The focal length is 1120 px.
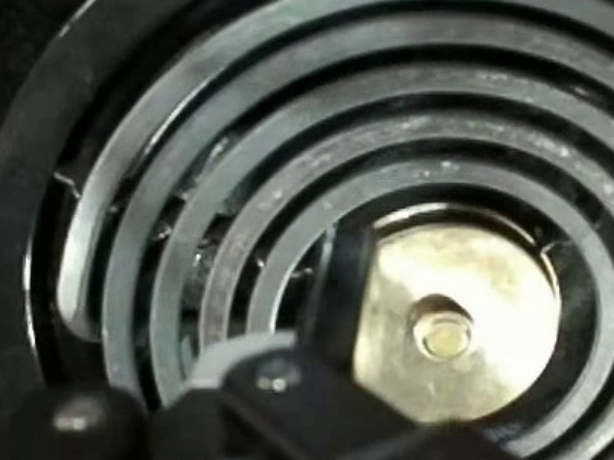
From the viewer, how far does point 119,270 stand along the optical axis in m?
0.294

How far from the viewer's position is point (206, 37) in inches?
10.59

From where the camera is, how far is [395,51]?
0.270 metres

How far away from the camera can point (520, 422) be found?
31.5cm

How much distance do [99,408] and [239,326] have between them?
190 millimetres

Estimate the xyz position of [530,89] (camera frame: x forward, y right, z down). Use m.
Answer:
(0.268, 0.055, -0.035)

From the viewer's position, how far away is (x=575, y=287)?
0.296 m

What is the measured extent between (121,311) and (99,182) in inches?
1.41

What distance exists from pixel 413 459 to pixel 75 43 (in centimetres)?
20.2

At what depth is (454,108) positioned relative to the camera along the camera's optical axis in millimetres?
274

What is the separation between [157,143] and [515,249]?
94 millimetres

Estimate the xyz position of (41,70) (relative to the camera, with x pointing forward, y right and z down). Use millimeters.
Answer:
(280, -62, -39)

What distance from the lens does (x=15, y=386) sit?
316mm

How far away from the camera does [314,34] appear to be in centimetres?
26.8

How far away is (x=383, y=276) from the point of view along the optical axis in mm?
291

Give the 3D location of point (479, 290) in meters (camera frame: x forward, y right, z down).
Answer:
(0.292, 0.046, 0.016)
